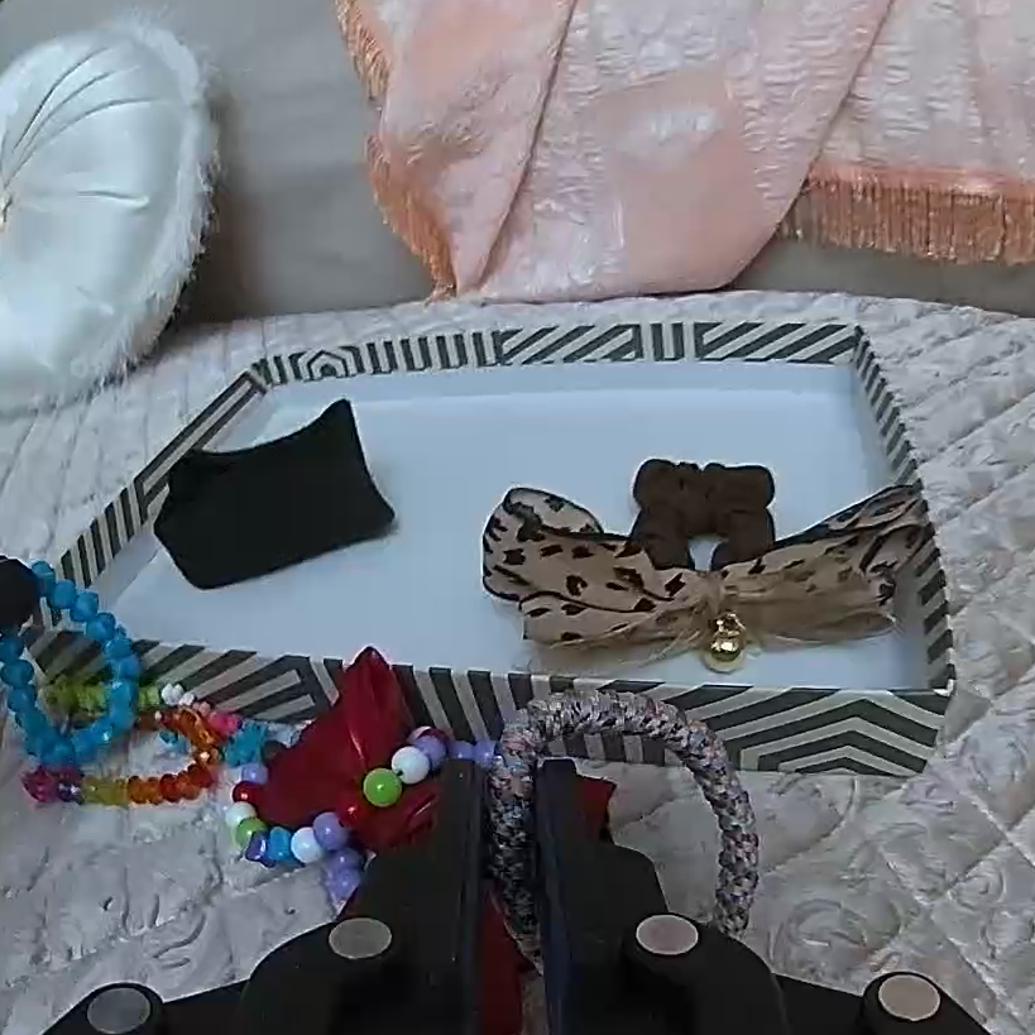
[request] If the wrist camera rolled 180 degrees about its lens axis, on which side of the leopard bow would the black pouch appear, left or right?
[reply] right
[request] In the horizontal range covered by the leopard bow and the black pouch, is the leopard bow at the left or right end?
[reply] right
